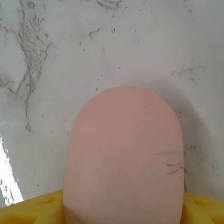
Q: Looking at this photo, is the spot at pixel (77, 87) or the pink pebble-shaped charging case at (124, 163) farther from where the picture was taken?
A: the spot at pixel (77, 87)
Q: What distance separates the spot at pixel (199, 143) from the camera? In millimeters, please.
A: around 97 millimeters
Q: Estimate the camera's range to the spot at pixel (117, 218). In millimeters, please.
A: around 71 millimeters
Q: From where this photo was taken, how far away is the spot at pixel (178, 60)? In millimeters, please.
A: around 108 millimeters
Q: What's the camera's distance to the spot at pixel (42, 120)? In millimeters, please.
A: around 110 millimeters
